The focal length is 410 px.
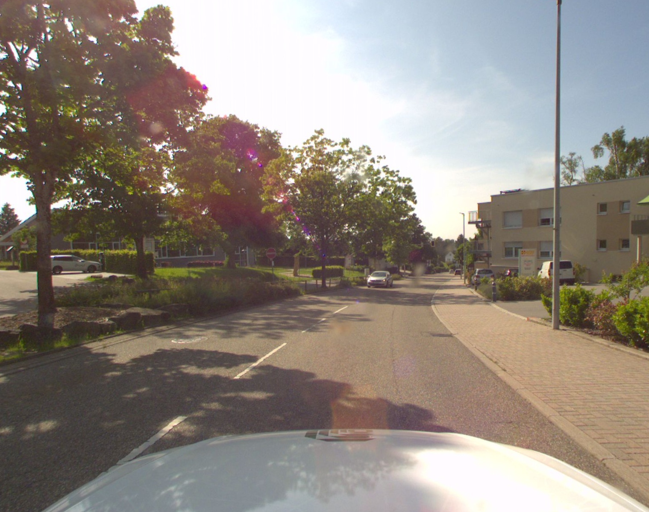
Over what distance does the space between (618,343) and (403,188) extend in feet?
137

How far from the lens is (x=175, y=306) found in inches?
510

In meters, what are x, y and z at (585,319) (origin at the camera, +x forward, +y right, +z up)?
(9.30, 5.98, -1.45)

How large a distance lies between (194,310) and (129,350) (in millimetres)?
5429

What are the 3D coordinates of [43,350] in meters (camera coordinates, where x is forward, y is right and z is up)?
(7.90, -5.32, -1.78)

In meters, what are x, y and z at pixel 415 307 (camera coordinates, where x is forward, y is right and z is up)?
(17.12, 3.82, -2.15)

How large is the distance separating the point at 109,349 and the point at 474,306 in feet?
45.0

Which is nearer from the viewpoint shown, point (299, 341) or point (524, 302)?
point (299, 341)

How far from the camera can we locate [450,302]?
63.9 feet

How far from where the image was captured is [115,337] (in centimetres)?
940

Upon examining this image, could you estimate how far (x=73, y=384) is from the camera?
19.1 feet

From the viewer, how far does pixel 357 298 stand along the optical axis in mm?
22640

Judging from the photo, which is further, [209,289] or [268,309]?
[268,309]

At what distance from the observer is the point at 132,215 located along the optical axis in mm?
25232

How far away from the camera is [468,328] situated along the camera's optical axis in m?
10.7

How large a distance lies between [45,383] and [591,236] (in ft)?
124

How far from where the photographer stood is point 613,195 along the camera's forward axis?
32.1 metres

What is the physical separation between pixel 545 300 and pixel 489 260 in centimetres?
3389

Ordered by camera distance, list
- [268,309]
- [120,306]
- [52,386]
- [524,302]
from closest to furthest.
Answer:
[52,386] < [120,306] < [268,309] < [524,302]

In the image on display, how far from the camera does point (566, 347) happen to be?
7.65 metres

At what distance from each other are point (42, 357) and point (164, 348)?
6.62 ft

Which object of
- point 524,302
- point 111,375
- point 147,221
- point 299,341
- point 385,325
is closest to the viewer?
point 111,375

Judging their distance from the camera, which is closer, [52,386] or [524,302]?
[52,386]
